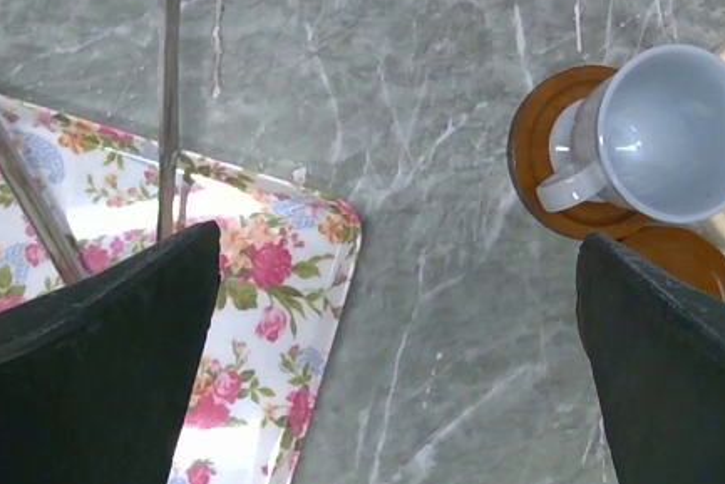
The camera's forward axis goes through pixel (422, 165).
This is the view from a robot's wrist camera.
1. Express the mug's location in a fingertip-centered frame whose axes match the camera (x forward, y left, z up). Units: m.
(0.223, -0.144, 0.034)
